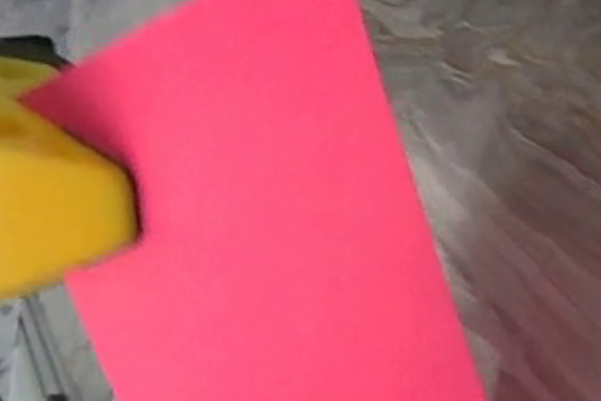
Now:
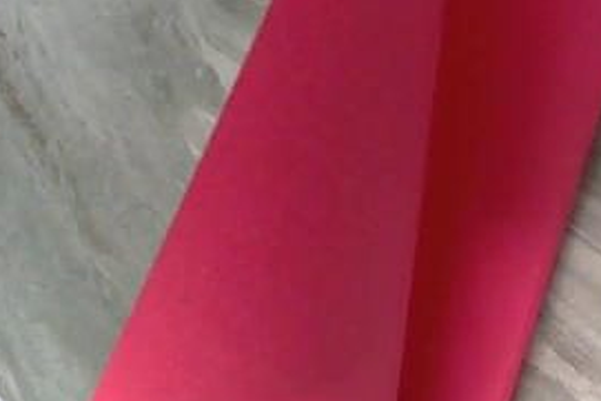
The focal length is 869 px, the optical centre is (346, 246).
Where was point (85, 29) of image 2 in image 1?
hidden
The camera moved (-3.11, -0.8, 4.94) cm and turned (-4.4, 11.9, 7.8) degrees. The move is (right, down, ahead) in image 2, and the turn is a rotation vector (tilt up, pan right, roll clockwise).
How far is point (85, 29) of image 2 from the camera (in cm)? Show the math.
In image 1: hidden, so can't triangulate
Depth ≈ 25.9 cm
